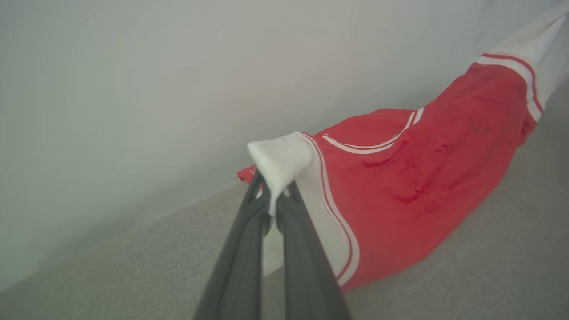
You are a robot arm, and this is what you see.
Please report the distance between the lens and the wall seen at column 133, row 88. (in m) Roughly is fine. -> 0.31 m.
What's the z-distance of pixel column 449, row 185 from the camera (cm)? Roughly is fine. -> 25 cm.
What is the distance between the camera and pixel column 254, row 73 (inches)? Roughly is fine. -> 14 in.
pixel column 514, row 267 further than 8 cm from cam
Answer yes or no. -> Yes.
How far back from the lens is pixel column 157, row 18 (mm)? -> 273 mm.
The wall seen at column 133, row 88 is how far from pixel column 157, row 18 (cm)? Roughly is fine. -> 10 cm.
